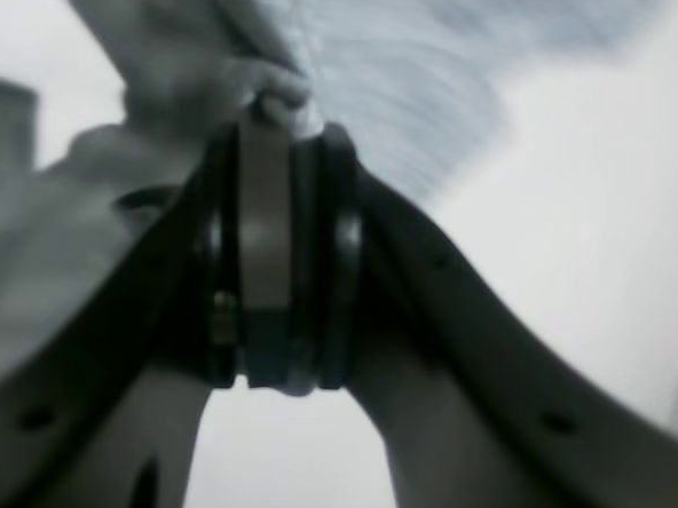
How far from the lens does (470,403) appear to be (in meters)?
0.065

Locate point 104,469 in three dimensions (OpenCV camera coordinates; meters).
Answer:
(-0.022, 0.020, 0.060)

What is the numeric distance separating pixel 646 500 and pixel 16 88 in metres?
0.205

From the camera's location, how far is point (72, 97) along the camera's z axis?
20.3 cm

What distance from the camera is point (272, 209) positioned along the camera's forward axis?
0.307ft

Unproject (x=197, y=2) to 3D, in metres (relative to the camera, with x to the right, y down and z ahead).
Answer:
(-0.048, -0.085, 0.203)

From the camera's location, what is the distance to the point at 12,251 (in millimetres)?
208

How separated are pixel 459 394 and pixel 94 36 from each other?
7.23 inches

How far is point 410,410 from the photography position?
0.082 m

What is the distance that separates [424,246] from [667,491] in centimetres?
4.2

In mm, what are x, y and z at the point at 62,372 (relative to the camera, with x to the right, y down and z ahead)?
(-29, 12, 65)

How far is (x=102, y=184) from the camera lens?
0.203 metres

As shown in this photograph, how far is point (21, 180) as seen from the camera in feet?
0.675

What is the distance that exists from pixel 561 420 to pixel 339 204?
44mm

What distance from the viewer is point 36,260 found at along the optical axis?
0.677ft

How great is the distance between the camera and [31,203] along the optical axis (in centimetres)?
20.6
